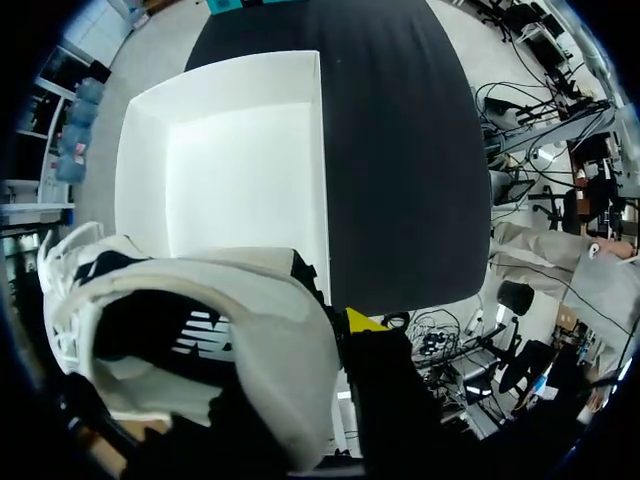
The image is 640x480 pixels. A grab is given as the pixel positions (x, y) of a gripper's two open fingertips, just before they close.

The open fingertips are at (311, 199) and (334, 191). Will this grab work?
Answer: Yes

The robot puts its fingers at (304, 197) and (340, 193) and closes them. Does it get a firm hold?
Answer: Yes

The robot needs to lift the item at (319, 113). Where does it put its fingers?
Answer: [[312, 198], [332, 197]]

